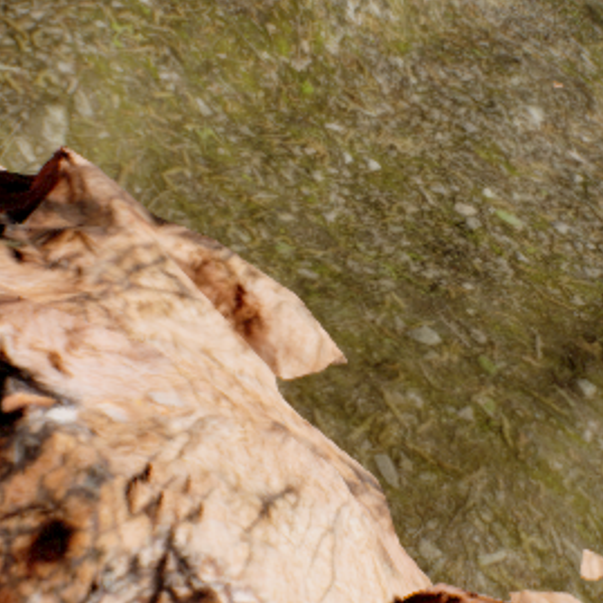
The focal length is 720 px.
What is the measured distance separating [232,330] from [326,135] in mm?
19583

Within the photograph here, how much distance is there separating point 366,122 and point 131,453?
1359 inches

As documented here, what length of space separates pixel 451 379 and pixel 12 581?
1742 centimetres

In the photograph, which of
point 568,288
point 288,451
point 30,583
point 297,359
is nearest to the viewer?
point 30,583

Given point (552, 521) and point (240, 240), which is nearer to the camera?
point (552, 521)

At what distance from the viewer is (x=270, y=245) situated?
100.0 ft

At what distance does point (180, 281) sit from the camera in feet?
76.9

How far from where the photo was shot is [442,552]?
18672 millimetres

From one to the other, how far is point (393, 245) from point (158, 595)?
24595 millimetres

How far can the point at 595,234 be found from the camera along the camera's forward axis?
40.1 m

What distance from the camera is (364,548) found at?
45.7 feet

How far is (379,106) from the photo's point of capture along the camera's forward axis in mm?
44700

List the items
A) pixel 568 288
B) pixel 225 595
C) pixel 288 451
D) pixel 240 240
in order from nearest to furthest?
1. pixel 225 595
2. pixel 288 451
3. pixel 240 240
4. pixel 568 288

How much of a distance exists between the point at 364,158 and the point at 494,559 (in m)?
25.7

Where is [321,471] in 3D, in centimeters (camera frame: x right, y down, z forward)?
(49, 321, 1402)

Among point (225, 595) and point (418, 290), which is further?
point (418, 290)

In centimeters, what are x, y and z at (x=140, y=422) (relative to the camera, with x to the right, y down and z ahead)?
(-241, 188, 1220)

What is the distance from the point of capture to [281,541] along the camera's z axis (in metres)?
12.1

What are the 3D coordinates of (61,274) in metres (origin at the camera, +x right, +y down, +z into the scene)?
(-5.97, -0.77, 20.23)

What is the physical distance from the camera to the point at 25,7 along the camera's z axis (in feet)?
110

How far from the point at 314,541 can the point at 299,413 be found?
9.44 meters

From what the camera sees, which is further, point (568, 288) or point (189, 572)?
point (568, 288)

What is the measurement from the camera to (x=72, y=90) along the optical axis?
31070 millimetres
